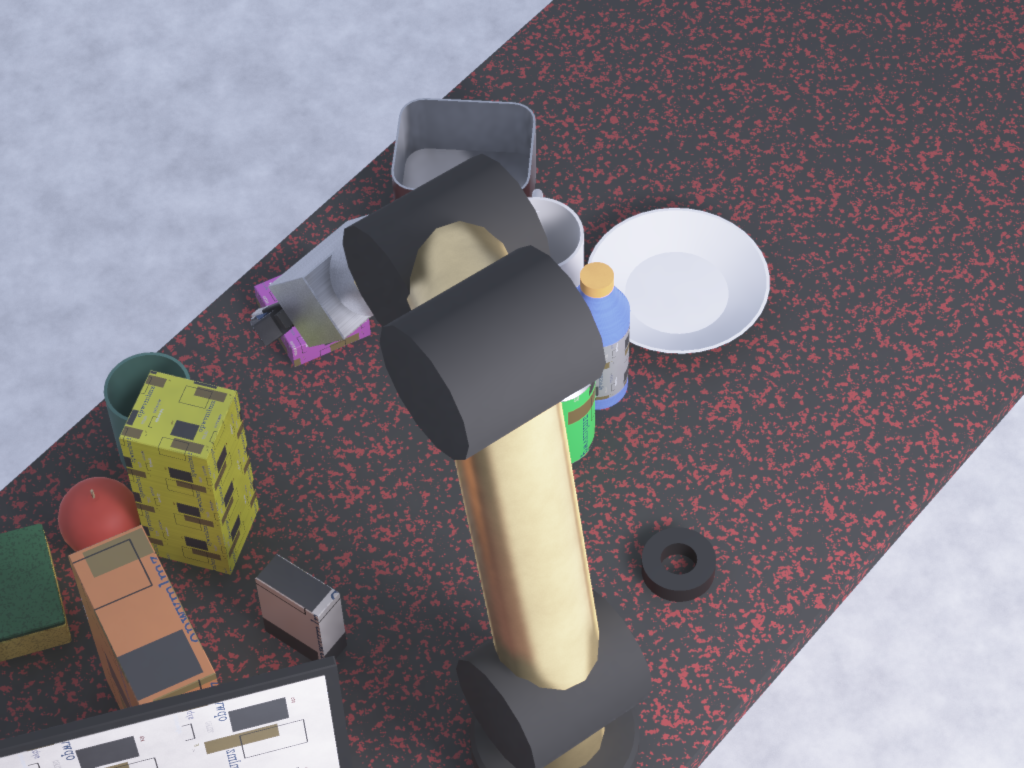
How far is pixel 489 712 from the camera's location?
1.979m

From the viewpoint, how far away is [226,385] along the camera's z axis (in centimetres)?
231.2

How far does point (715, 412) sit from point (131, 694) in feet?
2.099

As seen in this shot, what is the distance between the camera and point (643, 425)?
2278 millimetres

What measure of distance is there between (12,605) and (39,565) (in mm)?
44

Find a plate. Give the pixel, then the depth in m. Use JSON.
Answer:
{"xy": [685, 278], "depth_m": 2.370}

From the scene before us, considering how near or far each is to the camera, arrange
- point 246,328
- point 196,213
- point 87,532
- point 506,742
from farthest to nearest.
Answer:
1. point 196,213
2. point 246,328
3. point 87,532
4. point 506,742

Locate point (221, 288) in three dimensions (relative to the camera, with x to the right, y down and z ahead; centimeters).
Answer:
(-38.5, -12.7, 330.8)

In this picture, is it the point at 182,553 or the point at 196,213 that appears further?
the point at 196,213

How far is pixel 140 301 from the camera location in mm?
3298

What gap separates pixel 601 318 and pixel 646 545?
20.3 cm

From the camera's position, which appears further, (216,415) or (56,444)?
(56,444)

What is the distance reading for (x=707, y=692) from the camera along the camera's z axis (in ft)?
6.947

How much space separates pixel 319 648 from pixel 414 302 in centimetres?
44.1

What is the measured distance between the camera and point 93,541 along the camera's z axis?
7.090 feet

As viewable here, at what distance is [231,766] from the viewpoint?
5.551 feet

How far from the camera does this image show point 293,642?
7.012 ft

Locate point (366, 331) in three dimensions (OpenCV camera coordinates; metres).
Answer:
(-0.136, -0.049, 2.335)
